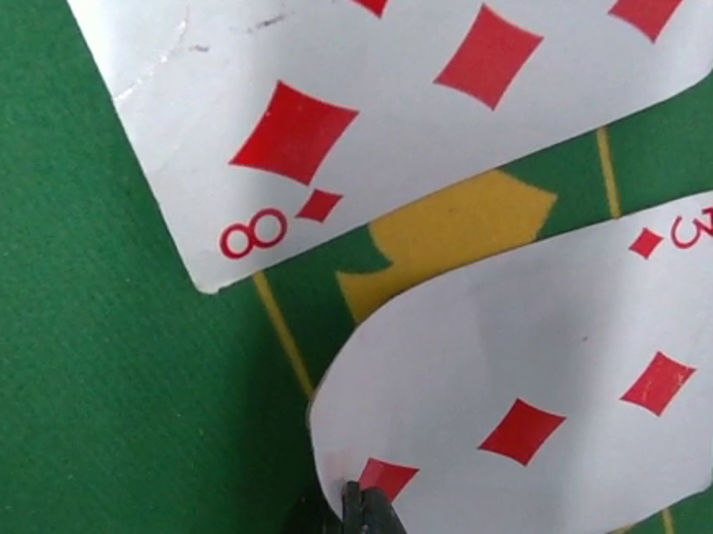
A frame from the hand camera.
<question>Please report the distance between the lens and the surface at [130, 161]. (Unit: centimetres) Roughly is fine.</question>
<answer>approximately 7 centimetres</answer>
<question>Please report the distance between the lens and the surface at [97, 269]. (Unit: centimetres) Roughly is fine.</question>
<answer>approximately 7 centimetres</answer>
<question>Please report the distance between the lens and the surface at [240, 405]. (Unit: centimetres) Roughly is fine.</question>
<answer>approximately 8 centimetres</answer>
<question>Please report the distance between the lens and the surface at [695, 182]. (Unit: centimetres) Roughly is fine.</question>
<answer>approximately 11 centimetres</answer>
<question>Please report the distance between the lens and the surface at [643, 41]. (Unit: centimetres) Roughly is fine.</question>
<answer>approximately 9 centimetres</answer>
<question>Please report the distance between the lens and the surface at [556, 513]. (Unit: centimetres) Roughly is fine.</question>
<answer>approximately 11 centimetres</answer>
